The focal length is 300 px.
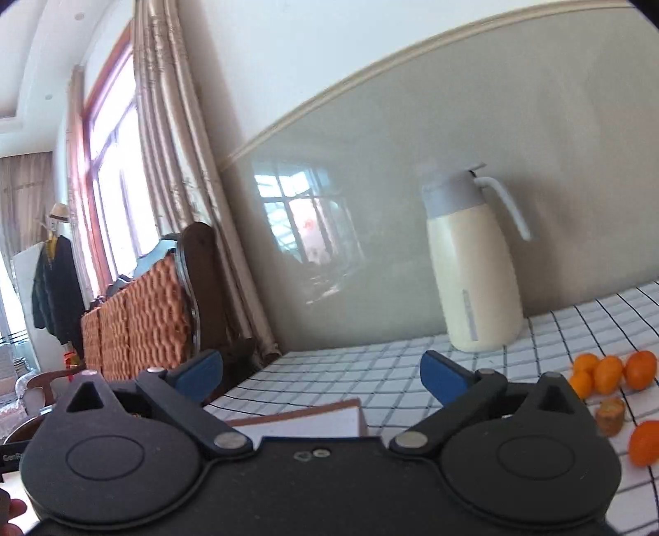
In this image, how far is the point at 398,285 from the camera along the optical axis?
616mm

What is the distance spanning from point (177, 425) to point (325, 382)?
485mm

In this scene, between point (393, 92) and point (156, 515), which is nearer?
point (156, 515)

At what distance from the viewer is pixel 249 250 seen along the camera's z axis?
0.83m

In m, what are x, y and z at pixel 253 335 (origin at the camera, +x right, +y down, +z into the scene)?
(-0.185, 0.152, 0.810)

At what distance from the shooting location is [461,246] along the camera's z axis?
0.41 m

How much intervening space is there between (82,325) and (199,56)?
1713mm

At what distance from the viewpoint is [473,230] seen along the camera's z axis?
395mm

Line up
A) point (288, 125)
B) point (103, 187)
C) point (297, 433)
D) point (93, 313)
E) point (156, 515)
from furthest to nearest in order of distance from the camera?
point (103, 187), point (93, 313), point (288, 125), point (297, 433), point (156, 515)

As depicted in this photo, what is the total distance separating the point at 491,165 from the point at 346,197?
1.014 feet

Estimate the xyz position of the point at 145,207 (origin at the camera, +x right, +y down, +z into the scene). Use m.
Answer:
(-0.864, -0.348, 1.299)

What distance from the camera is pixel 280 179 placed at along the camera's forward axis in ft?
2.36

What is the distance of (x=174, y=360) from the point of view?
2.365 ft

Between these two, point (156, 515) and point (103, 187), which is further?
point (103, 187)

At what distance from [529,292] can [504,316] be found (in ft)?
0.45

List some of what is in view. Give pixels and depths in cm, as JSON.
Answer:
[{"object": "cream thermos jug", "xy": [474, 280], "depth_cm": 40.0}]

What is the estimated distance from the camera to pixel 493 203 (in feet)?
1.50

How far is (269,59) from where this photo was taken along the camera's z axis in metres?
0.68
